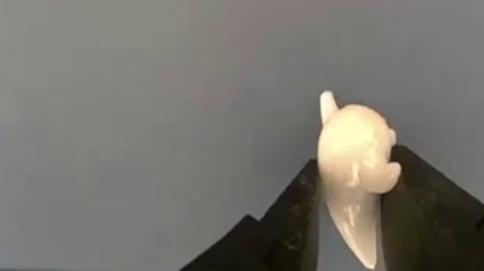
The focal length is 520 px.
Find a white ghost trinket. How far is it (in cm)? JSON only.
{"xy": [356, 171], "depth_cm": 9.9}
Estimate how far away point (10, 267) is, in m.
0.112
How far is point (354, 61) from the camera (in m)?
0.112
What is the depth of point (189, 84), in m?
0.111
